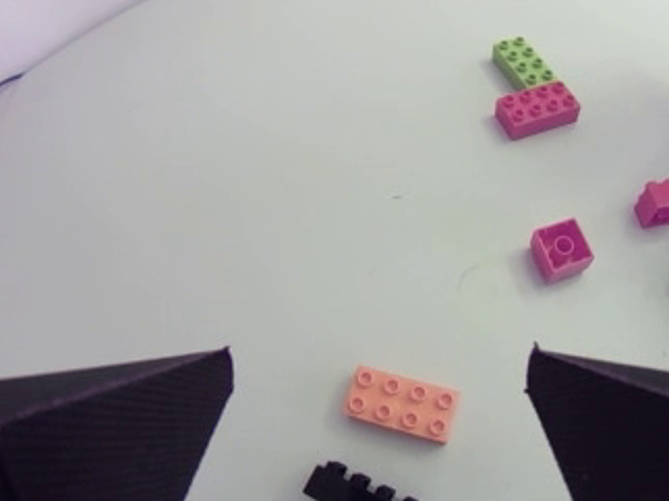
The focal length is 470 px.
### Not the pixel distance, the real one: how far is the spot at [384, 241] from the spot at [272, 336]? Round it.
About 4 in.

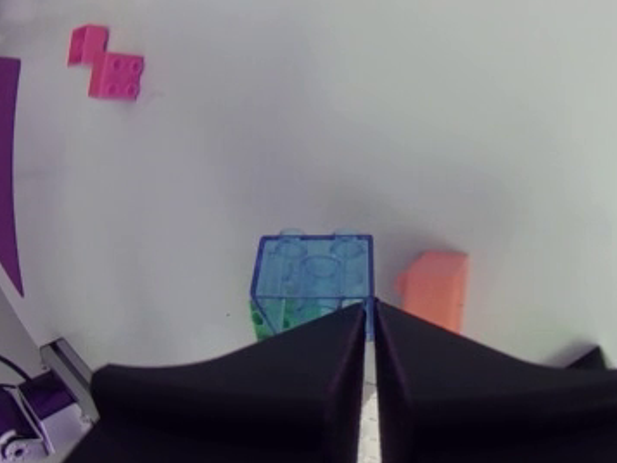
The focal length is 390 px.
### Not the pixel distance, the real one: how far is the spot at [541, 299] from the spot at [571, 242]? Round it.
About 1 in.

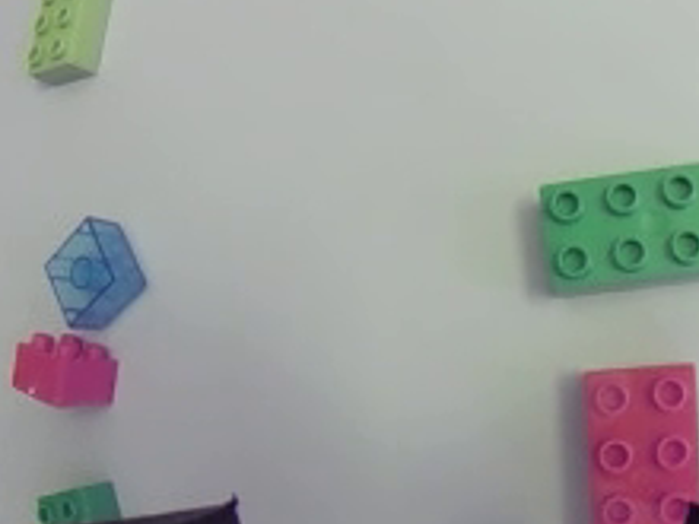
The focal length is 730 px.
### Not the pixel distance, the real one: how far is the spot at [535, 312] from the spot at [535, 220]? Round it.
About 1 in.

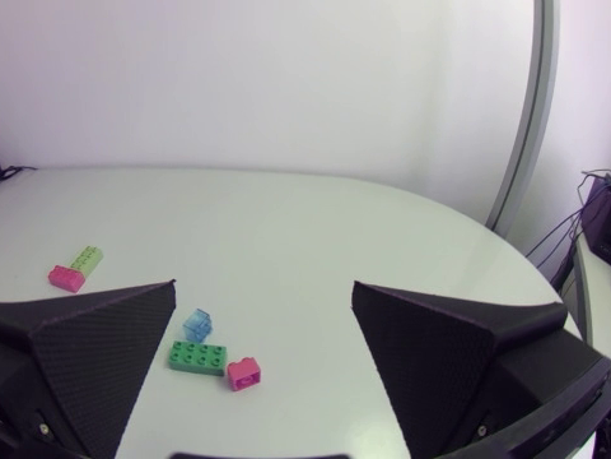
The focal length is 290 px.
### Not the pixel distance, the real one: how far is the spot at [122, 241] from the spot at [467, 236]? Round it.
About 28 in.

